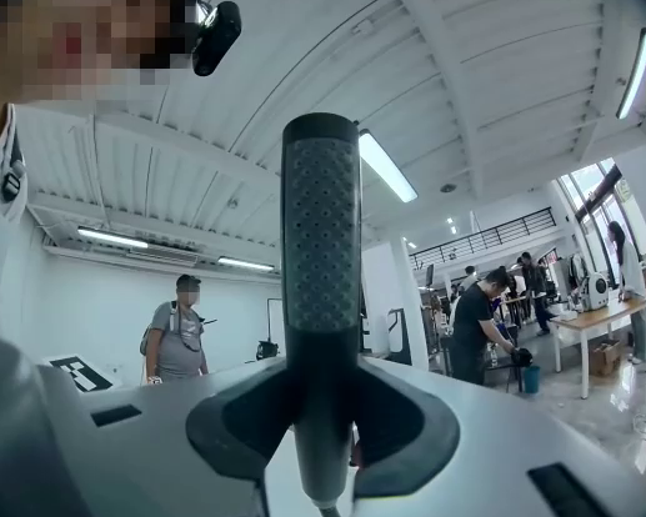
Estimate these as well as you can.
camera range to the spot at (x=266, y=159) ... 1.72 meters.
excess range of the spot at (x=173, y=255) relative to the spot at (x=285, y=101) ... 1.73 meters.
the spot at (x=410, y=170) depth ... 2.03 meters.
the spot at (x=204, y=287) compared to the spot at (x=457, y=266), nearer ... The spot at (x=204, y=287).
range to the spot at (x=194, y=206) ... 2.19 meters.
